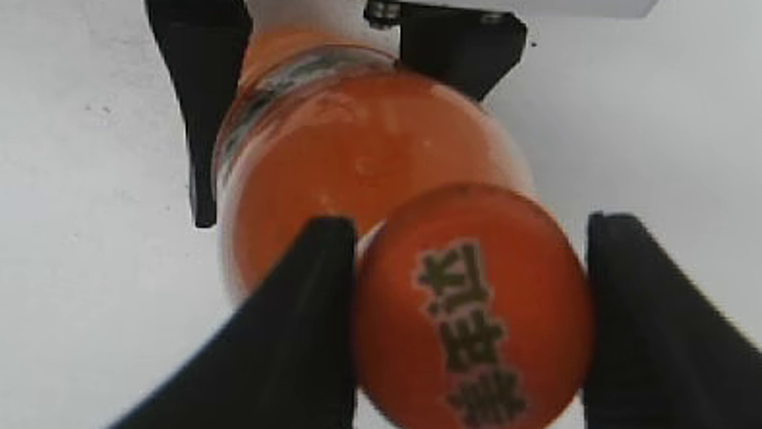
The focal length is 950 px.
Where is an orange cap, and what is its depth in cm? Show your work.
Pixel: (472, 294)
Endpoints: (354, 317), (592, 317)
Span in pixels = 592 - 354 = 238 px
Actual span ~ 2.7 cm
Distance = focal length * actual span / span in pixels = 950 * 2.7 / 238 = 10.8 cm
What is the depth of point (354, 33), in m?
0.346
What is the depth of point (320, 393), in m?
0.092
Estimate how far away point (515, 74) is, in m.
0.367
